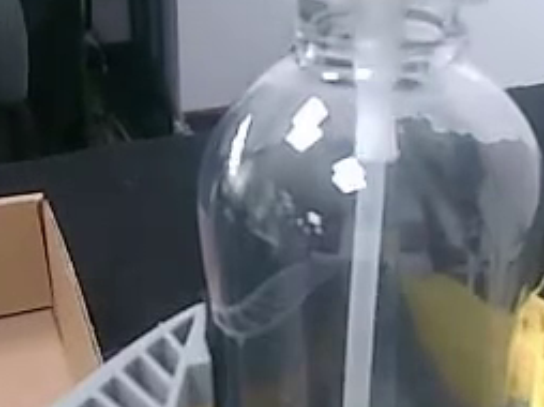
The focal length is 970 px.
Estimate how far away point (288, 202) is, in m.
0.105
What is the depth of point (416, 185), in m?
0.102
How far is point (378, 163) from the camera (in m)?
0.101
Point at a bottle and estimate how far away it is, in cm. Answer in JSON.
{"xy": [371, 215], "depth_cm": 10.2}
